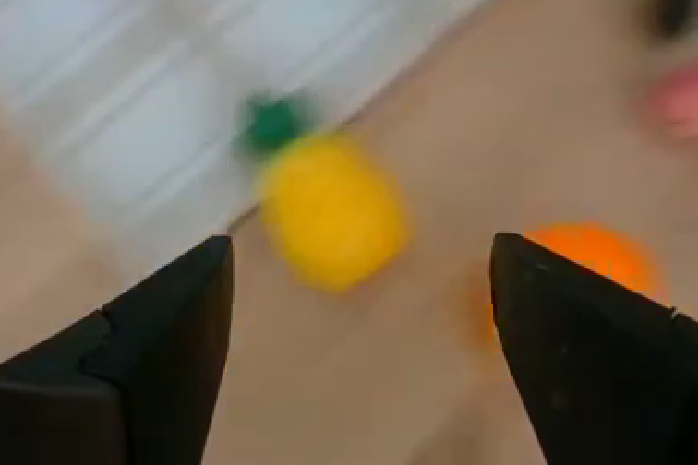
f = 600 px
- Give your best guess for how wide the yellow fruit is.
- 0.045 m
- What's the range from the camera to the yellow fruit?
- 0.198 m
